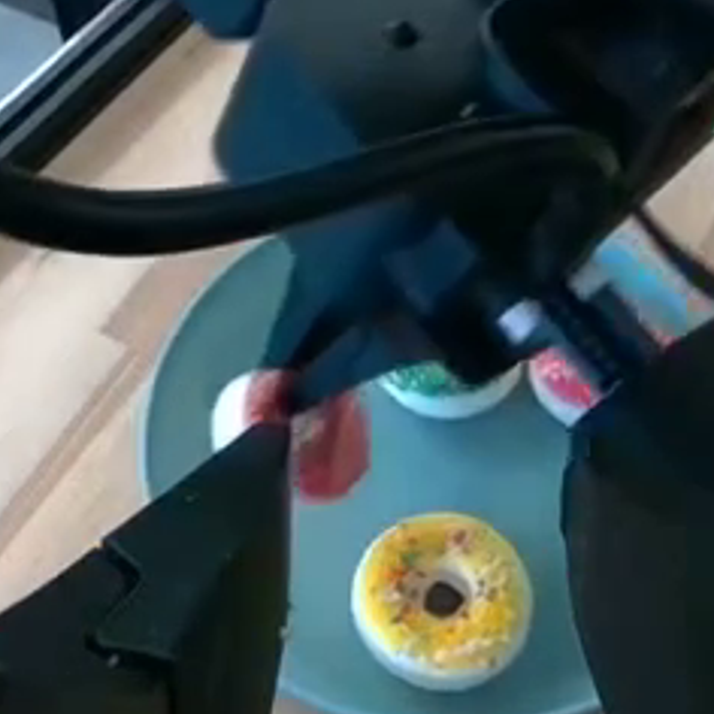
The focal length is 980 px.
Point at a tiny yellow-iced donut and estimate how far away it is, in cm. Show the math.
Pixel: (440, 576)
Edges: (378, 537), (505, 663)
Span in the image = √((505 - 378)² + (663 - 537)²) = 179 px
Actual span ≈ 4.8 cm
Depth = focal length × actual span / span in the image = 980 × 4.8 / 179 = 26.3 cm
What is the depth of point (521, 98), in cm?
16.1
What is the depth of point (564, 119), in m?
0.160
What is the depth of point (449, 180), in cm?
14.1
